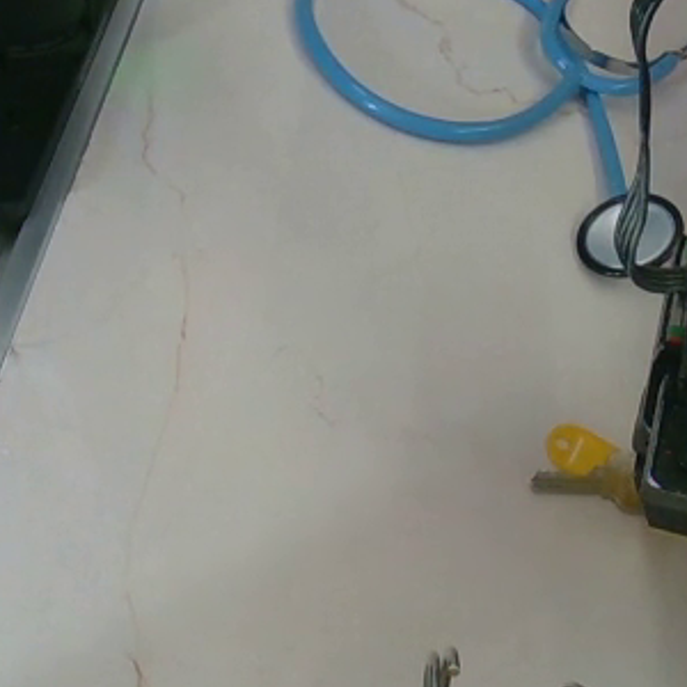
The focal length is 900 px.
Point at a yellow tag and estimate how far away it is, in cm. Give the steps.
Location: (578, 452)
Endpoints: (548, 435), (600, 465)
Apparent size = sqrt((600 - 548)^2 + (465 - 435)^2) = 60 px
True size: about 2.2 cm
Depth = focal length * true size / apparent size = 900 * 2.2 / 60 = 33.0 cm
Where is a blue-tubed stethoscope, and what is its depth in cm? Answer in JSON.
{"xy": [594, 74], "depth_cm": 44.8}
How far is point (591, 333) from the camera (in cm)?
37.7
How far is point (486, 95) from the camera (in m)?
0.435
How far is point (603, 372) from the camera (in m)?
0.368
